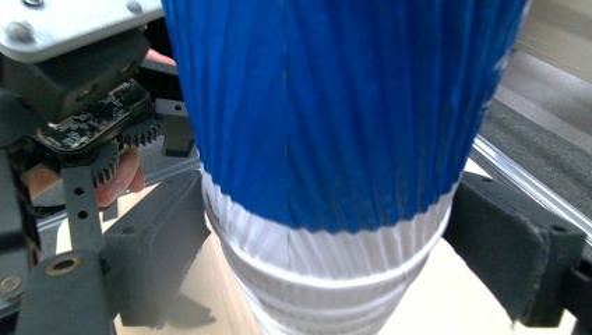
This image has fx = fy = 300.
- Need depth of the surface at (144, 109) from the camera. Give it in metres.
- roughly 0.15 m
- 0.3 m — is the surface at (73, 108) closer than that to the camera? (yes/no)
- yes
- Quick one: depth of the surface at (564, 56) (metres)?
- roughly 1.42 m
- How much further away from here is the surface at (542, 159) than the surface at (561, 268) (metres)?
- roughly 1.21 m
